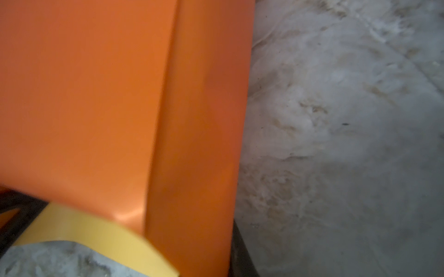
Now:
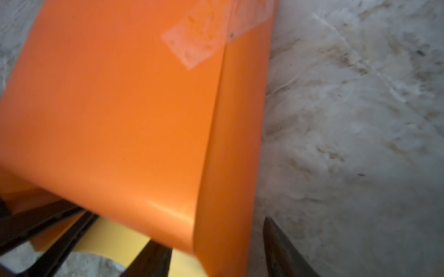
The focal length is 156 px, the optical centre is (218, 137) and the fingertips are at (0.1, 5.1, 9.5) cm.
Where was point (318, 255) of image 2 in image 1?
[307, 212]
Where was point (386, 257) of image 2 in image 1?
[373, 202]
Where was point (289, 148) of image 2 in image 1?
[271, 107]
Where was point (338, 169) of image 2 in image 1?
[322, 122]
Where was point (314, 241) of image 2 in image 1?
[302, 198]
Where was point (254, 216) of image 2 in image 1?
[240, 184]
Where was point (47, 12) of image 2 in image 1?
out of view
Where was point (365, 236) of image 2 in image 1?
[352, 184]
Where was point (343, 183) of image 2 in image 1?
[328, 135]
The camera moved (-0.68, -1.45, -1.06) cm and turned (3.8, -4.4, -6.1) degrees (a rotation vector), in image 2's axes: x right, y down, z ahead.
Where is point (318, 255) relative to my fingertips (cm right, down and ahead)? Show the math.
In image 1: (307, 212)
Lens distortion: small, but non-square pixels can throw off triangulation
Depth ≈ 9.3 cm
Right of the camera ≈ 6.0 cm
Down from the camera ≈ 6.6 cm
Offset = (right, down, depth) − fingertips = (6.0, 6.6, 9.3) − (0.1, 5.1, 9.5) = (5.9, 1.5, -0.2) cm
Between the fingers? no
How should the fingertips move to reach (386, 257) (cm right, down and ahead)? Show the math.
In image 1: (373, 202)
Lens distortion: small, but non-square pixels can throw off triangulation
Depth ≈ 8.4 cm
Right of the camera ≈ 9.1 cm
Down from the camera ≈ 6.1 cm
Offset = (right, down, depth) − fingertips = (9.1, 6.1, 8.4) − (0.1, 5.1, 9.5) = (9.0, 1.0, -1.1) cm
Between the fingers? no
